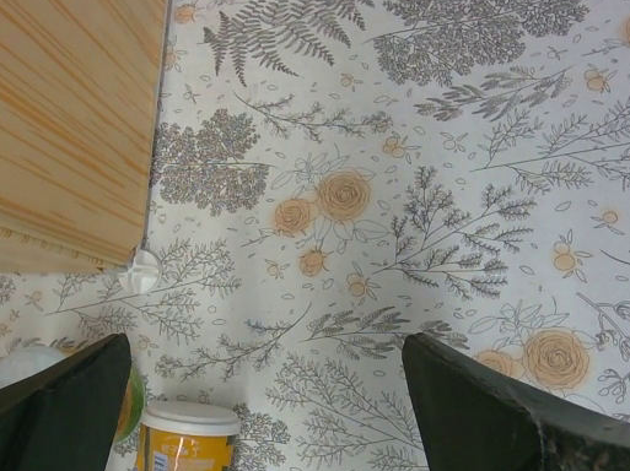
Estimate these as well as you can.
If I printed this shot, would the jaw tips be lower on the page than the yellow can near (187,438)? No
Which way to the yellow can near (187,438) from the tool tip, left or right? Left
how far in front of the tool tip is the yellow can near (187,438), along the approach 1.3 inches
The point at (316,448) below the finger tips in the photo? Yes
